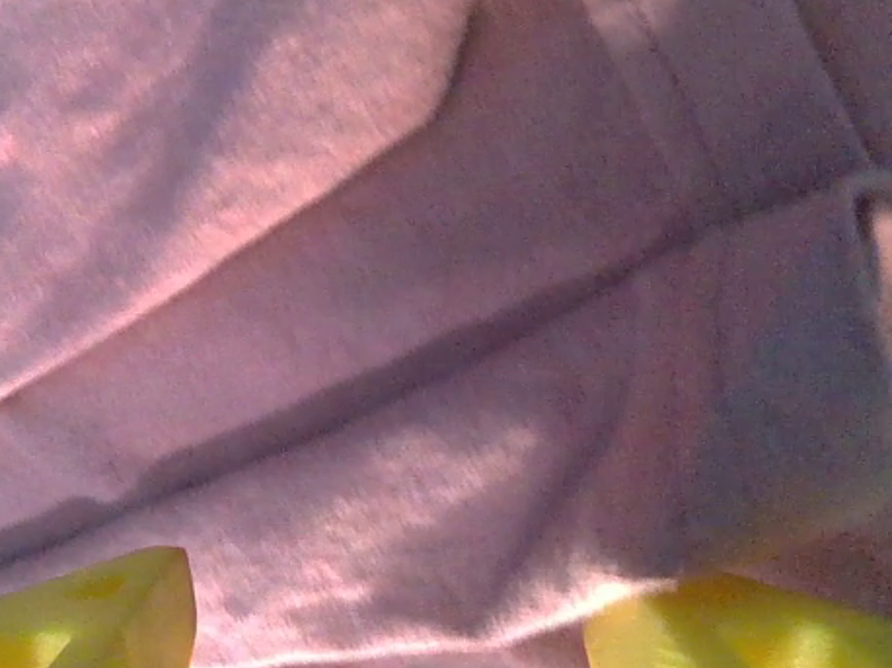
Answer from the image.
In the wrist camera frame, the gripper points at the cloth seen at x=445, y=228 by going up.
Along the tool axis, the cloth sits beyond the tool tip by 4 centimeters.
